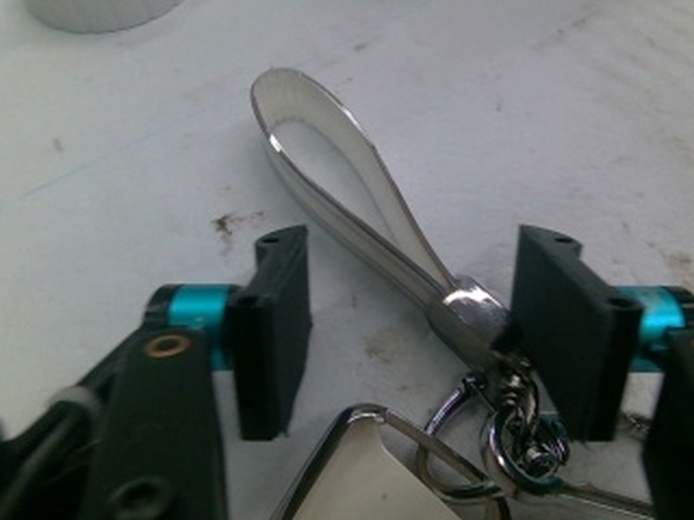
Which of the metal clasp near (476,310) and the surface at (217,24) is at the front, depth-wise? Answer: the metal clasp near (476,310)
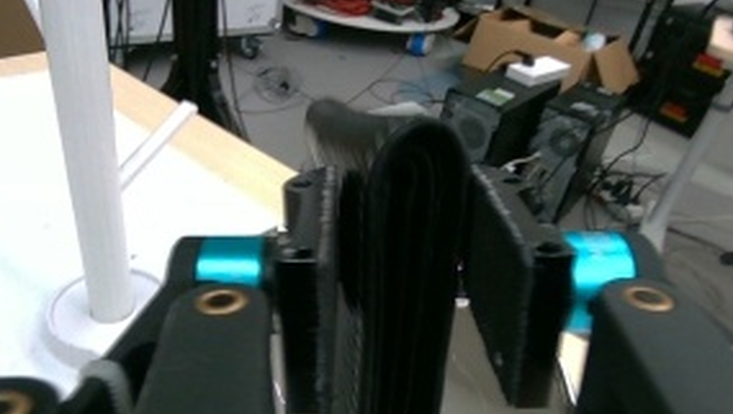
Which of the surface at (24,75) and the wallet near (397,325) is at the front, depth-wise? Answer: the wallet near (397,325)
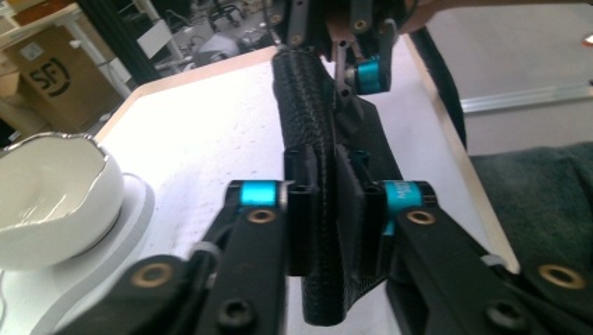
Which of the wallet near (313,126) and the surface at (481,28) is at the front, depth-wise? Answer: the wallet near (313,126)
